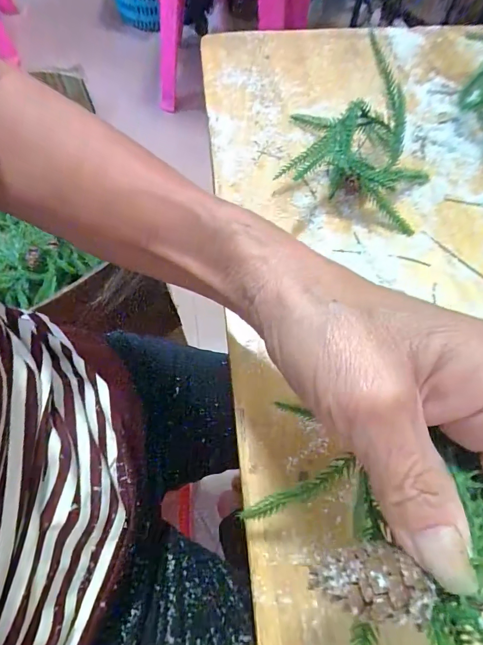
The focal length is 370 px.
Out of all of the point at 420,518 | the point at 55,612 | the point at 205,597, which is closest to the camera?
the point at 420,518

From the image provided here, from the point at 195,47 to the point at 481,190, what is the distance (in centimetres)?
196.3

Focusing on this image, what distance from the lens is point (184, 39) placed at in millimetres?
1745

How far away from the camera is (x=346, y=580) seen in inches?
4.52

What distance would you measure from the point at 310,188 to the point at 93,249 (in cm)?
18.5

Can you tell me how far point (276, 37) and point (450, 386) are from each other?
0.436 m

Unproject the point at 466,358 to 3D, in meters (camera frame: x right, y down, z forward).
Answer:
(0.064, 0.010, 0.106)

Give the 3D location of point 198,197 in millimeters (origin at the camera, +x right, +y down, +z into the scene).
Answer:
(-19, -54, 162)

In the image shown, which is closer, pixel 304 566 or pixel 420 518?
pixel 420 518

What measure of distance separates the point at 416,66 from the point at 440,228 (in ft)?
0.707

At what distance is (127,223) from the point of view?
0.178m

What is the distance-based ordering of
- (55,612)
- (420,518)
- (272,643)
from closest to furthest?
1. (420,518)
2. (272,643)
3. (55,612)

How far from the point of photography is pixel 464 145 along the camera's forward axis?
0.331m

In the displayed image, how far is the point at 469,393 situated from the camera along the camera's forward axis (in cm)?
10.5

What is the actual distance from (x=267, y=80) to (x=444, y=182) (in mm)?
200

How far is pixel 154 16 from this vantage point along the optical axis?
62.53 inches

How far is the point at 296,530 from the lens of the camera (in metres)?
0.202

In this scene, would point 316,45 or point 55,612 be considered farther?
point 316,45

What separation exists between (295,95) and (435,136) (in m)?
0.136

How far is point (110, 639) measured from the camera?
29.5 centimetres

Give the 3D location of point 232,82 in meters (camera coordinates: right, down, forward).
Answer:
(-0.009, -0.240, 0.372)

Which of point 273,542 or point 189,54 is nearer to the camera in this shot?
point 273,542

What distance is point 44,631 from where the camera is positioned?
0.790ft
